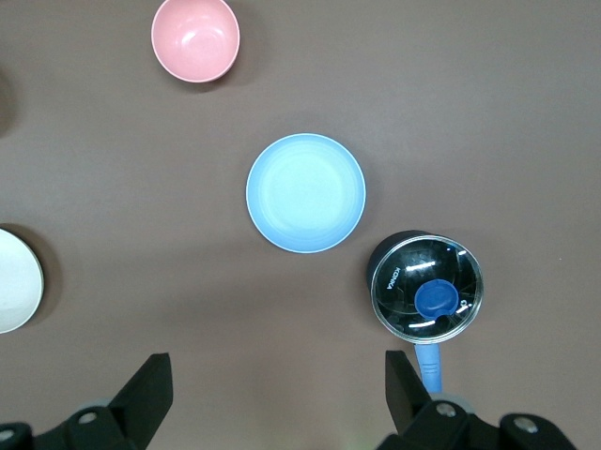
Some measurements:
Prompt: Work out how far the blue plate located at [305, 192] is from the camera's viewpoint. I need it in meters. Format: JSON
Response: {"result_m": 0.626}

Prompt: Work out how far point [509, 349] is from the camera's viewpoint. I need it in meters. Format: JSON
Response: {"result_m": 0.649}

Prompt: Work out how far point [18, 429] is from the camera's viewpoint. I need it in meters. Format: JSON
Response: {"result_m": 0.098}

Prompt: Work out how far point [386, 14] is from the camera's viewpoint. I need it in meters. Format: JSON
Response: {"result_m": 0.586}

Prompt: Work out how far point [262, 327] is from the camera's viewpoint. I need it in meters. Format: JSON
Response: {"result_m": 0.663}

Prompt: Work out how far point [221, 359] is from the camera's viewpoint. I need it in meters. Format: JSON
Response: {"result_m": 0.673}

